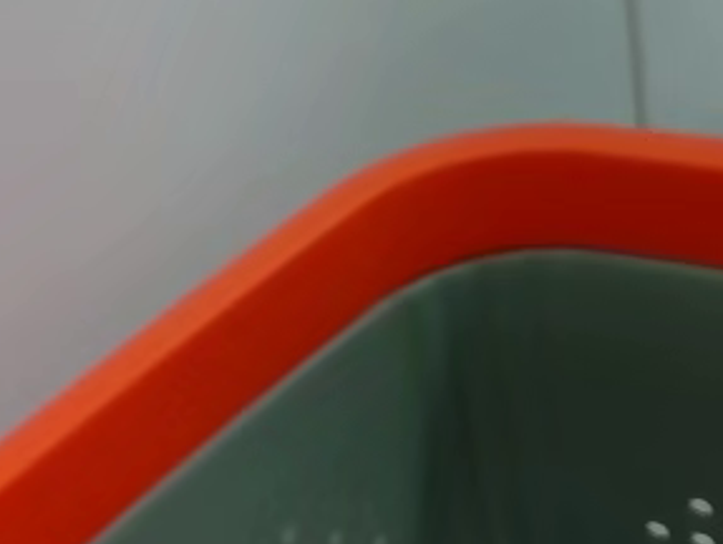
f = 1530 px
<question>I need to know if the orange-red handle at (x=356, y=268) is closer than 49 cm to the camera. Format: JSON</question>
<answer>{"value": true}</answer>
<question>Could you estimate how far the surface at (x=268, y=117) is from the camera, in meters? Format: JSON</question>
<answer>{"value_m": 0.320}</answer>
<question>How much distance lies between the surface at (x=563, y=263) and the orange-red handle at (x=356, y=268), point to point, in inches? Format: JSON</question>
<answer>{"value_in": 1.6}</answer>
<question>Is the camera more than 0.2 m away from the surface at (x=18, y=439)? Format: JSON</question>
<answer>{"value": true}</answer>
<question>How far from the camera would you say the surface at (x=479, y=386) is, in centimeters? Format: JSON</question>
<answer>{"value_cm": 31.0}</answer>
